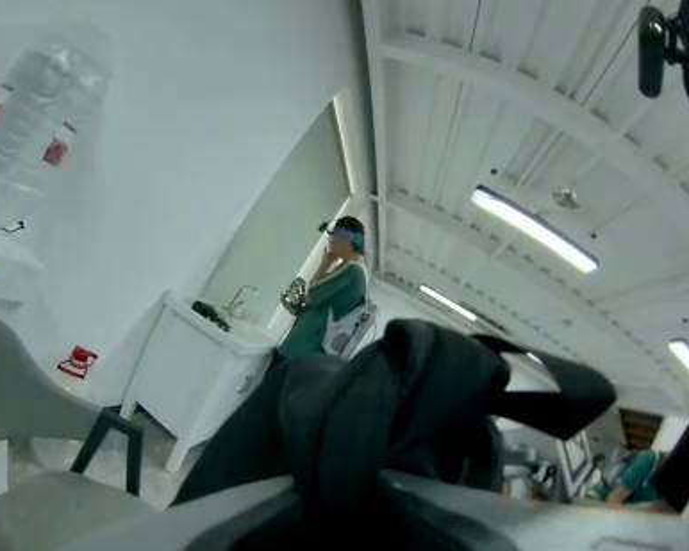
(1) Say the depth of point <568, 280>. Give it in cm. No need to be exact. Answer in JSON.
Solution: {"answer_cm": 281}
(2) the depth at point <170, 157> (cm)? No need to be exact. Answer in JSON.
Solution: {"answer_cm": 99}
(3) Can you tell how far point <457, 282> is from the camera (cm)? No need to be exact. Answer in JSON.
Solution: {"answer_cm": 492}
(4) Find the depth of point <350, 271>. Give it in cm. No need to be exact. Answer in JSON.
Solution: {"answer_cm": 156}
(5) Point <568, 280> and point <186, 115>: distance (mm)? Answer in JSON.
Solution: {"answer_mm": 3848}
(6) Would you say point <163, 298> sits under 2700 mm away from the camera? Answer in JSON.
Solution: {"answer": true}
